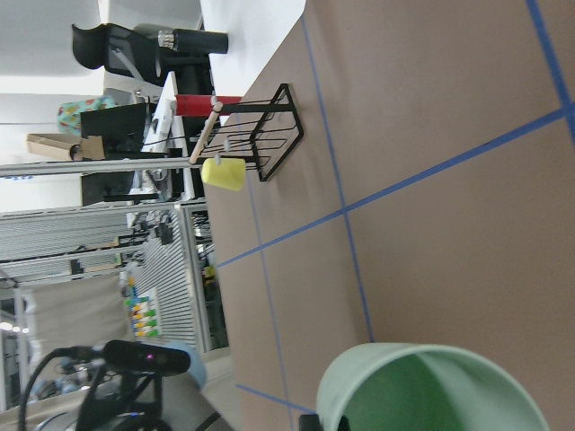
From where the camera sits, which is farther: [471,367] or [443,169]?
[443,169]

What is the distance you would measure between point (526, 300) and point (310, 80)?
1.522 feet

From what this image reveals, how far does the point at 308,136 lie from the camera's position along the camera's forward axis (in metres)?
0.711

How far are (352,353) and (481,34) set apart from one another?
0.402 m

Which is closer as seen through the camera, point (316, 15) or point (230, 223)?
point (316, 15)

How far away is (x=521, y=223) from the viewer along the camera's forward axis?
1.414ft

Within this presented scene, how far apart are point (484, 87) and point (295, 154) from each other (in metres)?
0.358

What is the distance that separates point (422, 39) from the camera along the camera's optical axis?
0.515 metres

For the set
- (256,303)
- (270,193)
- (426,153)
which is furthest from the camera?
(256,303)

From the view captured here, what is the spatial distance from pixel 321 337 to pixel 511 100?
0.468 metres

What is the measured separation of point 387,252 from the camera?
1.901ft

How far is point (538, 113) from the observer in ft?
1.348

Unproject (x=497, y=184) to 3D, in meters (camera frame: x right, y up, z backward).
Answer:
(0.228, 0.032, -0.450)

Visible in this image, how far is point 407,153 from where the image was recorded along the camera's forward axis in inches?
21.36

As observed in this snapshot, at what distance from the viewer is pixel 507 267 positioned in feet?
1.462

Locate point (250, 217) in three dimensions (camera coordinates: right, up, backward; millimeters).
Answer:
(-81, -8, -898)

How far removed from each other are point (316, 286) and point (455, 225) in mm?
290

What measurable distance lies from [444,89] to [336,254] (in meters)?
0.296

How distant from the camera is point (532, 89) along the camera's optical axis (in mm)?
414

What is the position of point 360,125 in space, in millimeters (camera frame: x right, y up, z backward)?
(107, 130, -608)

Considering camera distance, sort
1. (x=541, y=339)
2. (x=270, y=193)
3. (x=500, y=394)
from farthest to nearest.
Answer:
1. (x=270, y=193)
2. (x=541, y=339)
3. (x=500, y=394)

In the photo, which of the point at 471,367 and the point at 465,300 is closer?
the point at 471,367

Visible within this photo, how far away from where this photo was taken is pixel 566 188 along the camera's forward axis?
39.5cm
